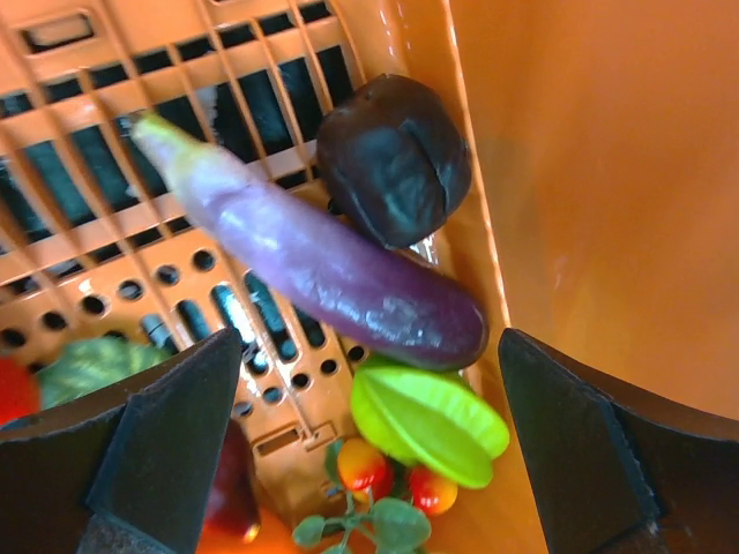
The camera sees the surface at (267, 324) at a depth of 213 millimeters.
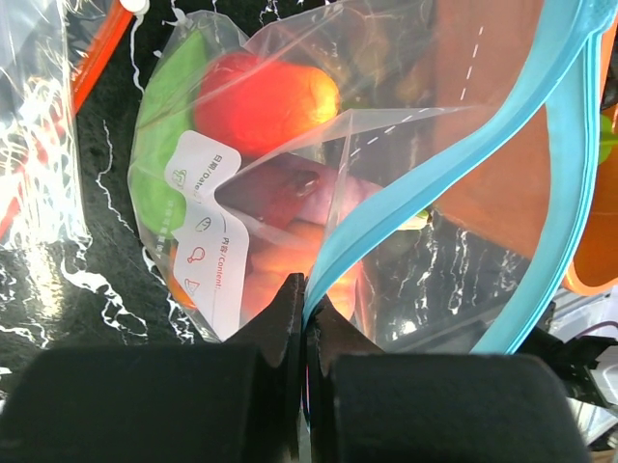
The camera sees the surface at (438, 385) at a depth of 33 millimeters.
